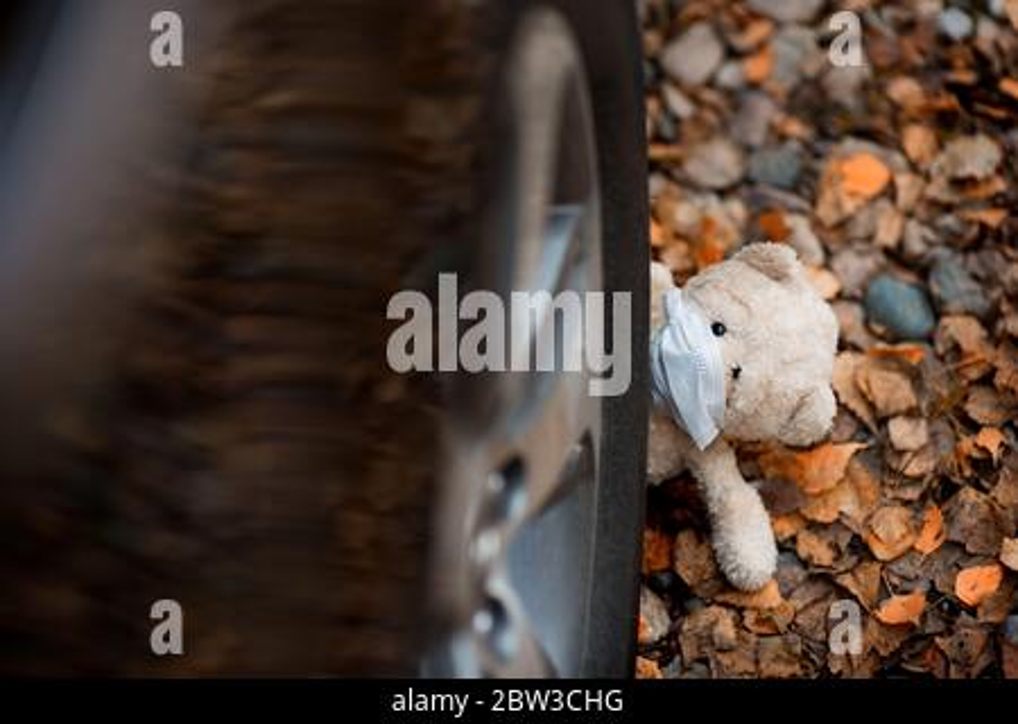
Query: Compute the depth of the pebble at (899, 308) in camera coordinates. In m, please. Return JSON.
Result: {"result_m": 1.34}
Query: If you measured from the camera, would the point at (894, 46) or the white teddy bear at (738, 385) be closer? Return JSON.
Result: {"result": "white teddy bear at (738, 385)"}
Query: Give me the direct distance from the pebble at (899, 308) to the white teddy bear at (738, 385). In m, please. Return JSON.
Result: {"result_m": 0.25}
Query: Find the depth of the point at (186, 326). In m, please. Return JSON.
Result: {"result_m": 0.83}
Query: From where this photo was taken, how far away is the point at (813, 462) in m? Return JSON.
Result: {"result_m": 1.26}
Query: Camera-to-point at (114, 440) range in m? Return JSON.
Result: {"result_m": 0.81}
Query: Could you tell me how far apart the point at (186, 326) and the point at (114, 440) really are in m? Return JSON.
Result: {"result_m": 0.06}
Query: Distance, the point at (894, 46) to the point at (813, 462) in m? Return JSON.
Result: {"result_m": 0.38}
